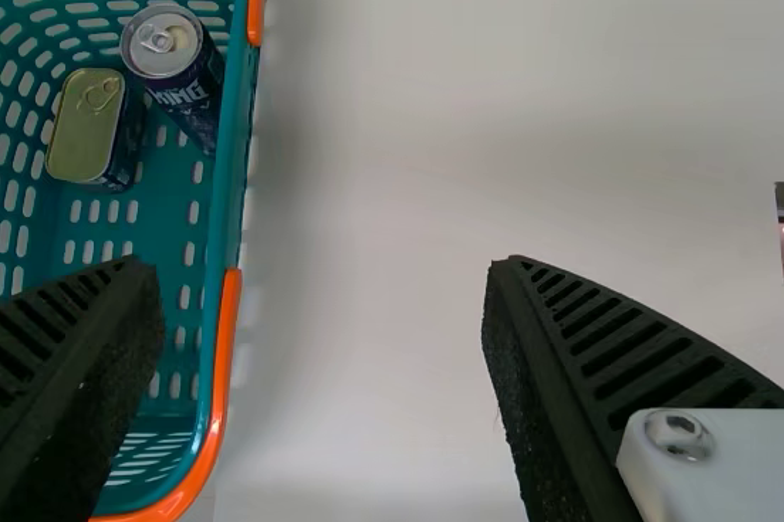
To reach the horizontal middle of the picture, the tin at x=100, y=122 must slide right.
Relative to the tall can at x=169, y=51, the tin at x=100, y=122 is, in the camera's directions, 3.7in left, 1.0in down and 4.1in forward.
